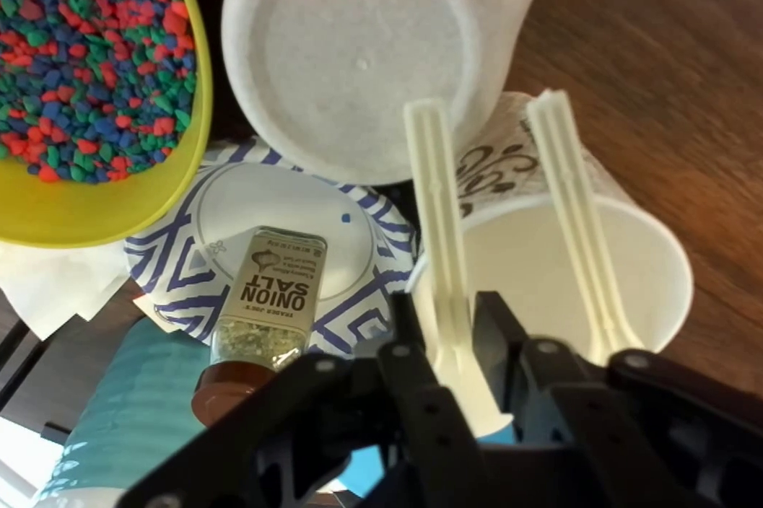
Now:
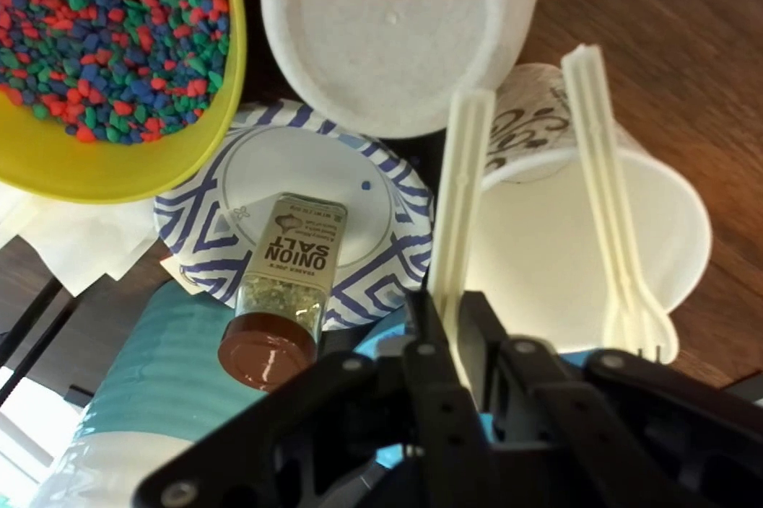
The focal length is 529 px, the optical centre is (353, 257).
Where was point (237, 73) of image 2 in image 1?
[204, 112]
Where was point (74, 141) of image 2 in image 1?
[37, 181]
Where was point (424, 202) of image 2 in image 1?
[405, 238]
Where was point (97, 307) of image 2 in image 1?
[71, 344]
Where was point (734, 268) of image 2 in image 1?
[724, 293]
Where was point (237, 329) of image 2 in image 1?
[211, 379]
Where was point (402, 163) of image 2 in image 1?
[381, 199]
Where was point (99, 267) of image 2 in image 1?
[69, 307]
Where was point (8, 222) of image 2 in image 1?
out of view
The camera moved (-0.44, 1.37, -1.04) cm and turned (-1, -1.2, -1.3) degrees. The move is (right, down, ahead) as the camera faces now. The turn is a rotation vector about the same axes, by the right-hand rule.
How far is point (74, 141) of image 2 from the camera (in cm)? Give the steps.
In image 1: (37, 181)
Lens distortion: small
Corrected for the turn = (37, 181) rotated by (1, 1.2, 1.3) degrees = (53, 166)
Parallax in y = 166 - 141 = 25 px
Pixels from centre = 166 - 257 = -91 px
Depth = (focal length × move down - pixels from centre × move ahead) / parallax = (529 × 1.37 - (-91) × (-1.04)) / 25 = (724.73 - 94.64) / 25 = 630.09 / 25 = 25.2 cm
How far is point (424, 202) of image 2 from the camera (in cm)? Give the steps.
In image 1: (405, 238)
Lens distortion: small
Corrected for the turn = (405, 238) rotated by (1, 1.2, 1.3) degrees = (417, 230)
Parallax in y = 230 - 202 = 28 px
Pixels from centre = 230 - 257 = -27 px
Depth = (focal length × move down - pixels from centre × move ahead) / parallax = (529 × 1.37 - (-27) × (-1.04)) / 28 = (724.73 - 28.08) / 28 = 696.65 / 28 = 24.9 cm
